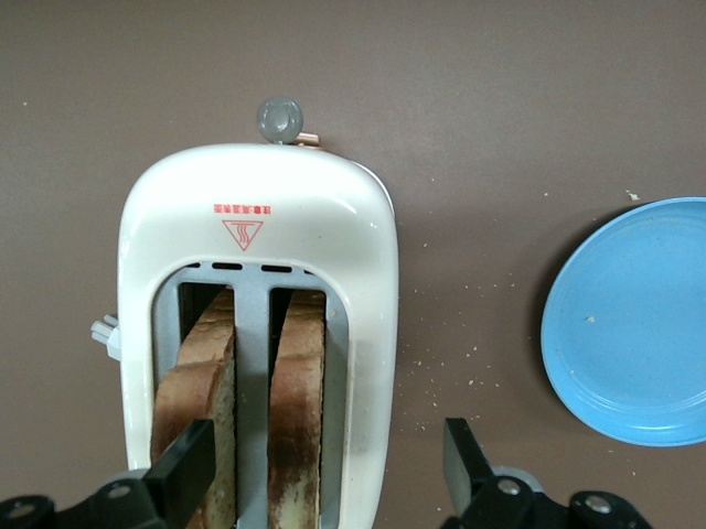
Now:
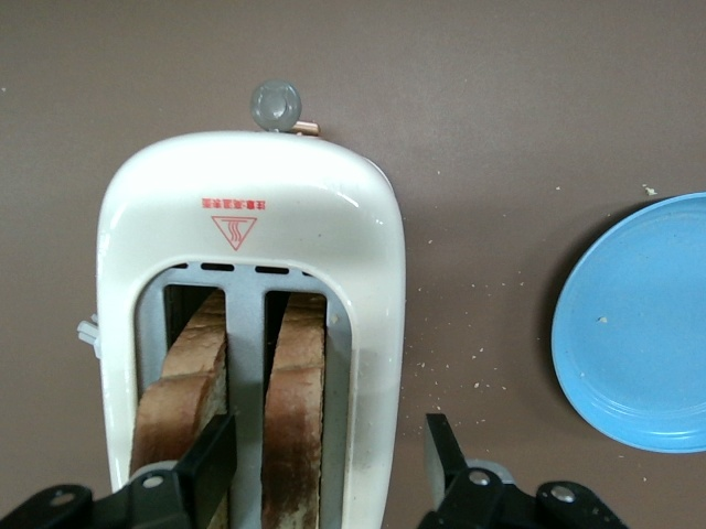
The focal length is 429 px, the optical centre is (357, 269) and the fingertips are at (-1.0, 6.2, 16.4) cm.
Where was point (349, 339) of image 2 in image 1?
[346, 332]
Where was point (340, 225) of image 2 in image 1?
[338, 228]
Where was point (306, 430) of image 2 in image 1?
[308, 409]
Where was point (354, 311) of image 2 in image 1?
[351, 306]
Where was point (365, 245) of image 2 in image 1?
[361, 246]
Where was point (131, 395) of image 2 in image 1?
[148, 384]
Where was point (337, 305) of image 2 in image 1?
[335, 301]
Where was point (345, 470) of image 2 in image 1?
[343, 452]
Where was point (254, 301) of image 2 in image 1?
[260, 297]
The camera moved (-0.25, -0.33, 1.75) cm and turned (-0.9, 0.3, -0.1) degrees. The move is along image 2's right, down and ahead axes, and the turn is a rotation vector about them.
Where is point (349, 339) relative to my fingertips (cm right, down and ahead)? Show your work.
In image 1: (346, 332)
Lens distortion: small
Without the rotation = (346, 332) rotated by (0.9, -0.3, 0.1) degrees = (344, 325)
Shift in y = 325 - 339 = -14 px
Pixels from centre = 325 - 269 = 56 px
Depth = (focal length · move down - pixels from centre · move ahead) / shift = (429 · (-0.33) - 56 · 1.75) / (-14) = (-141.57 - 98) / (-14) = -239.57 / (-14) = 17.1 cm
Right of the camera = (x - centre x) · depth / focal length = (349 - 357) · 17.1 / 429 = -0.3 cm
Down from the camera = (y - centre y) · depth / focal length = (339 - 269) · 17.1 / 429 = 2.8 cm
From the fingertips = (right, down, depth) - fingertips = (-0.3, 2.8, 17.1) - (-1.0, 6.2, 16.4) = (0.7, -3.4, 0.7) cm
Is that point where the fingertips would close? no
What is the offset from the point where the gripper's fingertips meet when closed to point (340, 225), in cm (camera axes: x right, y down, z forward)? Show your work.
In image 1: (338, 228)
Lens distortion: small
Without the rotation = (338, 228) rotated by (0.9, -0.3, 0.1) degrees = (336, 221)
Shift in x = 336 - 340 = -4 px, too small to triangulate
Depth ≈ 16.0 cm
Right of the camera = (x - centre x) · depth / focal length = (340 - 357) · 16.0 / 429 = -0.6 cm
Down from the camera = (y - centre y) · depth / focal length = (225 - 269) · 16.0 / 429 = -1.6 cm
From the fingertips = (right, down, depth) - fingertips = (-0.6, -1.6, 16.0) - (-1.0, 6.2, 16.4) = (0.4, -7.8, -0.4) cm
Is that point where the fingertips would close? no
